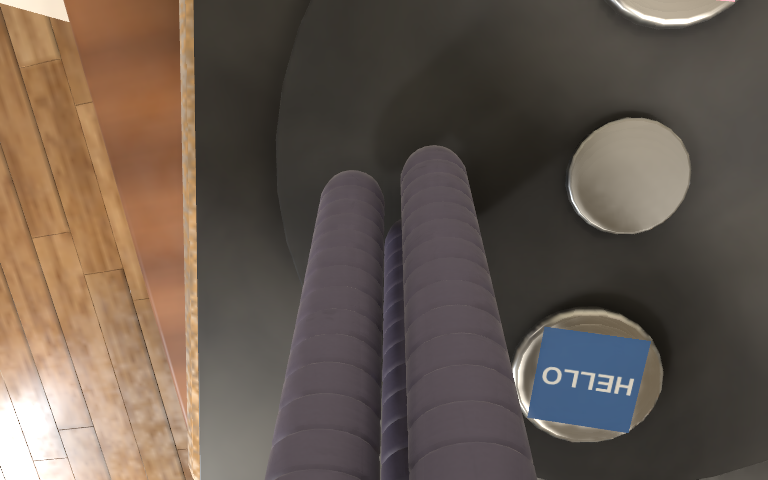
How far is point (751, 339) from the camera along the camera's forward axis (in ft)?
0.475

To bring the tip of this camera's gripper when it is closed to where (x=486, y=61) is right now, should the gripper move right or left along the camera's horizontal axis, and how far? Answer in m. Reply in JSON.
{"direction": "right", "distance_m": 0.023}

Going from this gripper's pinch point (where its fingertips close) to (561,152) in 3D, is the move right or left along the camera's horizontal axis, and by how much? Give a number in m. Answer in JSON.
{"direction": "right", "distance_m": 0.045}

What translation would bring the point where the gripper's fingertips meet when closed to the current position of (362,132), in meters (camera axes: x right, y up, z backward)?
(-0.011, 0.018, -0.004)

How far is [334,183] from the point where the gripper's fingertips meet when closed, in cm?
2.2

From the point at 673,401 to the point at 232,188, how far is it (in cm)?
15.2

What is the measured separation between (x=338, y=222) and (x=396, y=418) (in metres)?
0.043

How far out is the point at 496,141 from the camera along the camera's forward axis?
5.53 inches

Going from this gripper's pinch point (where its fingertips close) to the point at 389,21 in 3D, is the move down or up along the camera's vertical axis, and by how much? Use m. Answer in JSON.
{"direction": "up", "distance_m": 0.046}

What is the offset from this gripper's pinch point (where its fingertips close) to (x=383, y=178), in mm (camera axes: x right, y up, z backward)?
(-5, 5, -6)

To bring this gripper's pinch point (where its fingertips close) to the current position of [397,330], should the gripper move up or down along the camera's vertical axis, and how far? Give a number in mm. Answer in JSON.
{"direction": "down", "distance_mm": 33}

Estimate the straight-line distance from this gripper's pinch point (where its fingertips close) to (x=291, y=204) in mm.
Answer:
34

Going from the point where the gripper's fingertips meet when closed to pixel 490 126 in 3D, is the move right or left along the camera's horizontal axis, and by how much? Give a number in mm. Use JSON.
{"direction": "right", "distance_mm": 25}

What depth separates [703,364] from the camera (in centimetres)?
14.8

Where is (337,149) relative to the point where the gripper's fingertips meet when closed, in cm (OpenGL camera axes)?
(-1.8, 1.3, -0.6)

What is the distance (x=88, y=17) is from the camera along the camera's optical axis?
233 mm

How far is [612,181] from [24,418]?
57.16 inches

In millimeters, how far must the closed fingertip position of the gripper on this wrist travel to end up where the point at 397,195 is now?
7

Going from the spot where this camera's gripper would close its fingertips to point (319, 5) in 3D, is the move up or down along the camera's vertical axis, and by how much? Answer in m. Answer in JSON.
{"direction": "up", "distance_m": 0.051}

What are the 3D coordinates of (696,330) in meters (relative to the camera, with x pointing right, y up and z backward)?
(0.091, -0.026, -0.146)
